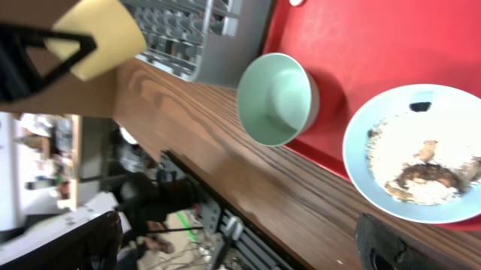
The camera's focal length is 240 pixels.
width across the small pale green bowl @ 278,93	11 centimeters
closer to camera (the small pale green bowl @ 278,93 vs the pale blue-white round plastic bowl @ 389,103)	The pale blue-white round plastic bowl
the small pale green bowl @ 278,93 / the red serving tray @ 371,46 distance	13 centimeters
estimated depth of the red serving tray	27 centimeters
